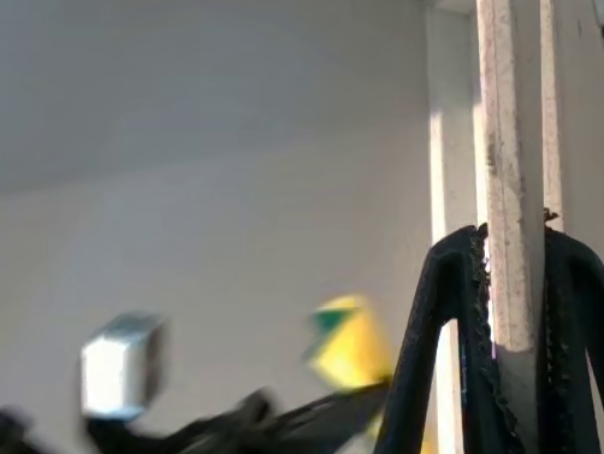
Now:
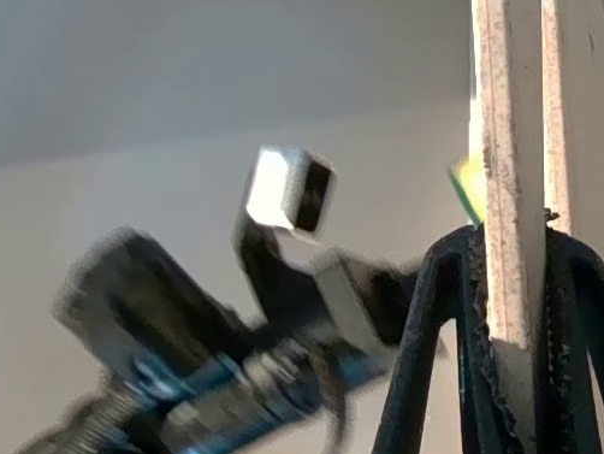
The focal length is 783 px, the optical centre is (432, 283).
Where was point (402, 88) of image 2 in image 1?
[359, 108]
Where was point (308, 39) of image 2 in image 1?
[260, 62]
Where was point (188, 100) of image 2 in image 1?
[136, 130]
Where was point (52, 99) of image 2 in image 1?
out of view
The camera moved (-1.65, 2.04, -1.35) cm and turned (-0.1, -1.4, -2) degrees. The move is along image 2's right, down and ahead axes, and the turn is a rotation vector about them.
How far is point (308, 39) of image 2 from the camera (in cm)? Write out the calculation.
In image 1: (260, 62)
Lens distortion: small
With the camera's turn undone = (260, 62) rotated by (0.1, 1.4, 2) degrees = (288, 56)
Parallax in x = 288 - 308 = -20 px
Pixels from centre = 288 - 432 = -144 px
Depth = (focal length × move right - pixels from centre × move ahead) / parallax = (783 × (-1.65) - (-144) × (-1.35)) / (-20) = (-1291.95 - 194.4) / (-20) = -1486.35 / (-20) = 74.3 cm
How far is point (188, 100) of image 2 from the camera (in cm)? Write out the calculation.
In image 1: (136, 130)
Lens distortion: small
With the camera's turn undone = (136, 130) rotated by (0.1, 1.4, 2) degrees = (163, 120)
Parallax in x = 163 - 188 = -25 px
Pixels from centre = 163 - 432 = -269 px
Depth = (focal length × move right - pixels from centre × move ahead) / parallax = (783 × (-1.65) - (-269) × (-1.35)) / (-25) = (-1291.95 - 363.15) / (-25) = -1655.1 / (-25) = 66.2 cm
